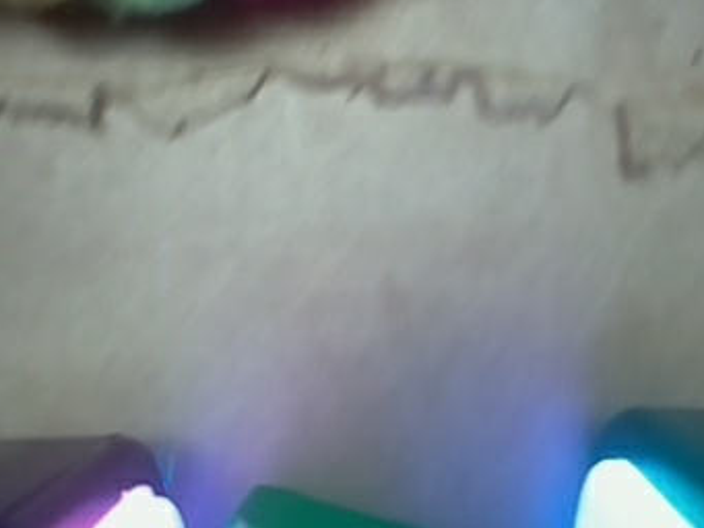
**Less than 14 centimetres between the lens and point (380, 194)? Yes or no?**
Yes.

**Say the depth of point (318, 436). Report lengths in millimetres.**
About 65 millimetres.

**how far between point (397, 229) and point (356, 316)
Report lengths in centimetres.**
About 0.9 centimetres.

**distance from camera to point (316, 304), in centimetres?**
About 6.5 centimetres.

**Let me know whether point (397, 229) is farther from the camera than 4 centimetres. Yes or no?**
Yes.

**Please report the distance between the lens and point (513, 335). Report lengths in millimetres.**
About 64 millimetres.

